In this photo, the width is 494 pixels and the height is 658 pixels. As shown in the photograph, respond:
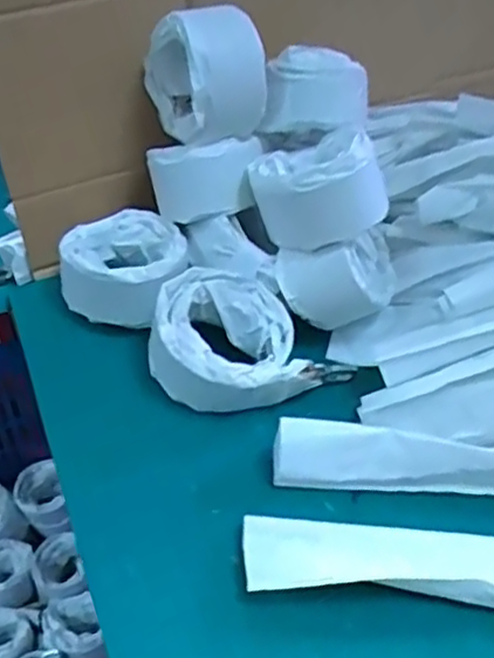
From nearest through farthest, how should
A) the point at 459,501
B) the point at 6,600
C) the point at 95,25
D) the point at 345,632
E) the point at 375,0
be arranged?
the point at 345,632, the point at 459,501, the point at 95,25, the point at 375,0, the point at 6,600

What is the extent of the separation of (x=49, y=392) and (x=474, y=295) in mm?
340

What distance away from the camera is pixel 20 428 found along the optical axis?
3.457 feet

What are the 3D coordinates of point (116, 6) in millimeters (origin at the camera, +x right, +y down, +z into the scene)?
(-93, -232, 489)

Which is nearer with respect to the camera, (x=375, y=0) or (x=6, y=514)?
(x=375, y=0)

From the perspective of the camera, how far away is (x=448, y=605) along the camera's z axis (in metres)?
0.40

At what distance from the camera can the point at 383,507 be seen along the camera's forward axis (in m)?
0.45

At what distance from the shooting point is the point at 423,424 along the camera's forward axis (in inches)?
18.03

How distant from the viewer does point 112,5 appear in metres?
0.49

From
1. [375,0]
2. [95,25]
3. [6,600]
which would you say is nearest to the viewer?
[95,25]

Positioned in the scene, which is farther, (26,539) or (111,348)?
(26,539)

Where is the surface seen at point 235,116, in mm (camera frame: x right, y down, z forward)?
(-8, -152, 495)

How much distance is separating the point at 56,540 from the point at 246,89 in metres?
0.82

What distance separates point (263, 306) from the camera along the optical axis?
1.602 ft

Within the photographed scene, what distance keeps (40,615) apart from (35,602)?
1.9 cm

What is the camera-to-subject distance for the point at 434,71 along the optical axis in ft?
2.37

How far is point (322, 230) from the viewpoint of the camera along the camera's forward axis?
471mm

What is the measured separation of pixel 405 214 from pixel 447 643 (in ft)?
1.02

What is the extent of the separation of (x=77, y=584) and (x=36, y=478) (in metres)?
0.18

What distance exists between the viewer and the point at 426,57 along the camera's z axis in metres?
0.71

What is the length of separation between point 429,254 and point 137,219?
0.23 m

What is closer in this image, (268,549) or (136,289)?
(268,549)

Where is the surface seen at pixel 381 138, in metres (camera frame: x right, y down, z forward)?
(0.113, -0.161, 0.588)
